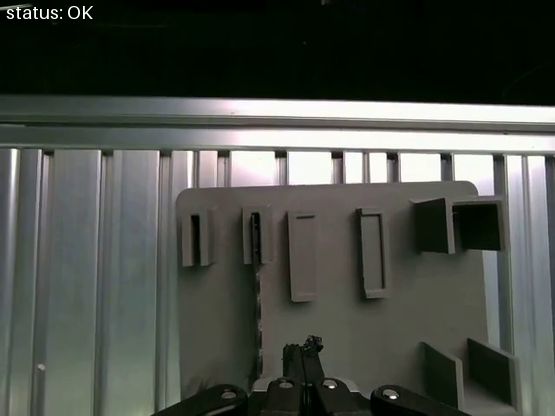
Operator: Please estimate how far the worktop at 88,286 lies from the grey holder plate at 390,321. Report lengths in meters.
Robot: I get 0.204 metres.
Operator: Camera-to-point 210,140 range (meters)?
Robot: Maybe 0.237 metres.
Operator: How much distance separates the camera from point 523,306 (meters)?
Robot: Maybe 0.243 metres.
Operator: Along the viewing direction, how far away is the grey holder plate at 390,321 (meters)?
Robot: About 0.231 metres from the camera.
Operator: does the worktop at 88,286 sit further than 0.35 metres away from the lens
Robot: no
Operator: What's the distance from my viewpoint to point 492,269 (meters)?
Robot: The camera is 0.243 metres from point 492,269.
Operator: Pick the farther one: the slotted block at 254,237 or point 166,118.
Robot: Point 166,118.
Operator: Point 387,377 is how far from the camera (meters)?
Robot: Roughly 0.229 metres from the viewpoint.
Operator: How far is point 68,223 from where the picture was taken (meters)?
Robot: It's roughly 0.228 metres from the lens.
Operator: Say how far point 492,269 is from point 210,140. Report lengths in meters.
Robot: 0.219 metres
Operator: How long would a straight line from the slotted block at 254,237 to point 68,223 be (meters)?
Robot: Close to 0.128 metres.
